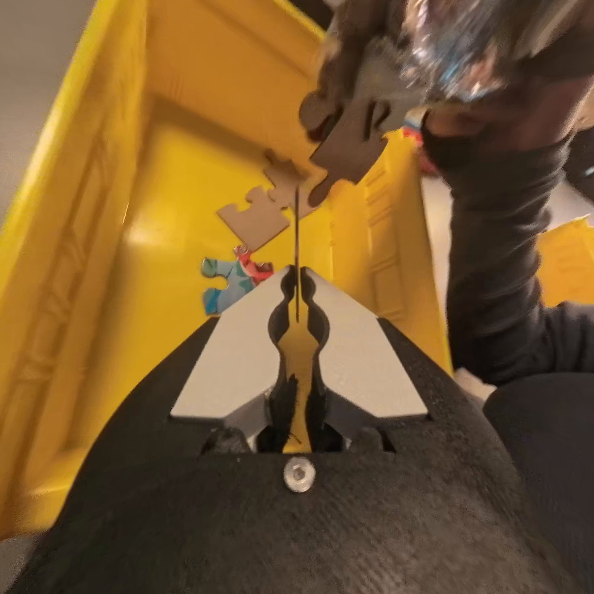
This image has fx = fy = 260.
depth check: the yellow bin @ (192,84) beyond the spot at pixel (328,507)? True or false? True
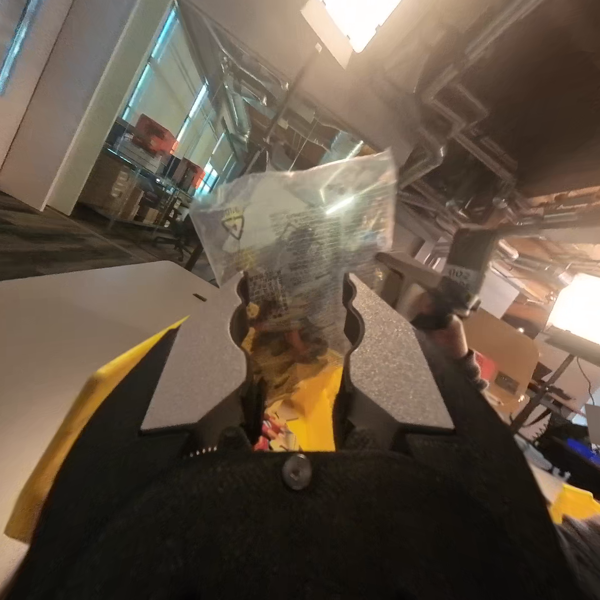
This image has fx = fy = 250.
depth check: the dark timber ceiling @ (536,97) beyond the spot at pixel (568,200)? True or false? False
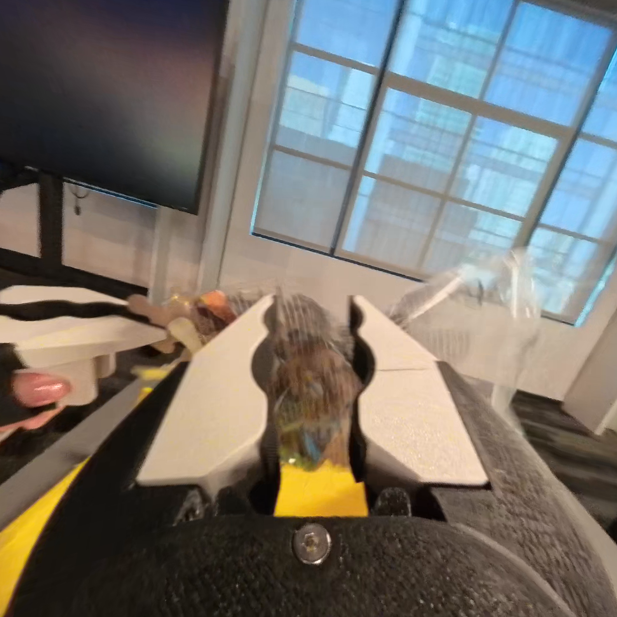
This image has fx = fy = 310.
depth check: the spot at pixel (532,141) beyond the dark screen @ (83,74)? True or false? True
